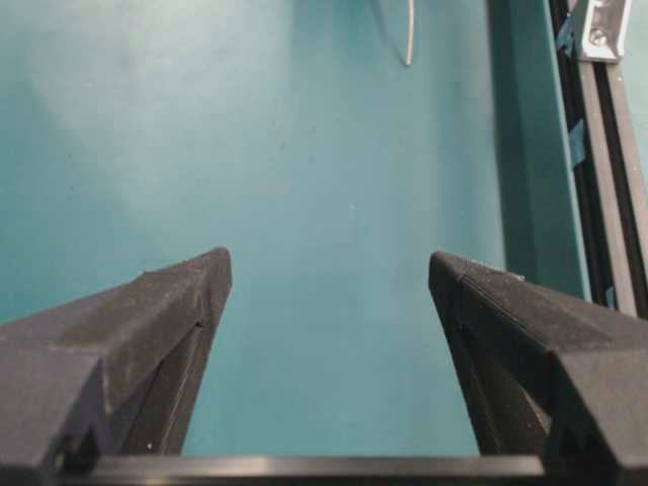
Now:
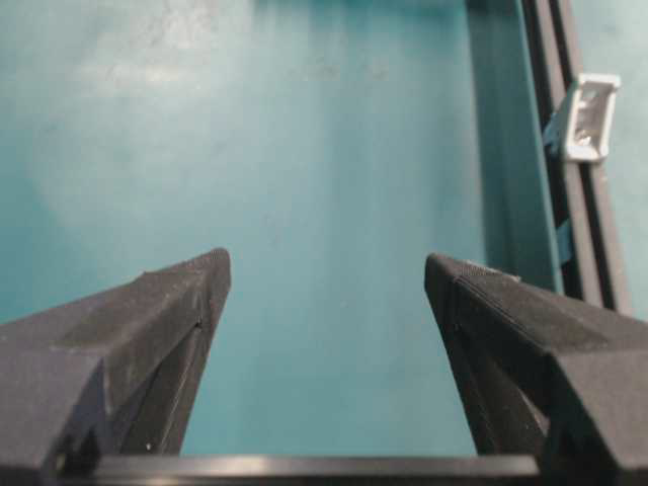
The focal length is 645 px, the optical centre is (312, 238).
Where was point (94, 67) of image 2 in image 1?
out of view
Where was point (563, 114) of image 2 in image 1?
[578, 15]
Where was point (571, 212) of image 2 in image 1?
[586, 112]
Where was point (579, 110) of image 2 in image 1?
[595, 10]
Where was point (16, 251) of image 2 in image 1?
[17, 154]
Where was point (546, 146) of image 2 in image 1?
[560, 50]
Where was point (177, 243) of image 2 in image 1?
[181, 147]
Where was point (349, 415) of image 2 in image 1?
[357, 314]
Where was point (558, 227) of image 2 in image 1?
[572, 129]
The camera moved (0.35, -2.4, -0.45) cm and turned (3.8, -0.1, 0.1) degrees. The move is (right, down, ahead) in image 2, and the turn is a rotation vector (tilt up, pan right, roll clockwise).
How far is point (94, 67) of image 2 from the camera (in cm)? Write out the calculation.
Match in image 1: out of view, so can't triangulate
Estimated depth: about 35.4 cm
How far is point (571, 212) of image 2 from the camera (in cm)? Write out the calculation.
Match in image 1: (586, 112)
Lens distortion: small
With the camera's turn undone = (586, 112) rotated by (-3.8, 0.1, -0.1) degrees = (584, 155)
Parallax in y = 155 - 212 = -57 px
Pixels from centre = 155 - 238 = -83 px
Depth = (focal length * move down - pixels from centre * move ahead) / parallax = (645 * (-2.4) - (-83) * (-0.45)) / (-57) = (-1548 - 37.35) / (-57) = -1585.35 / (-57) = 27.8 cm
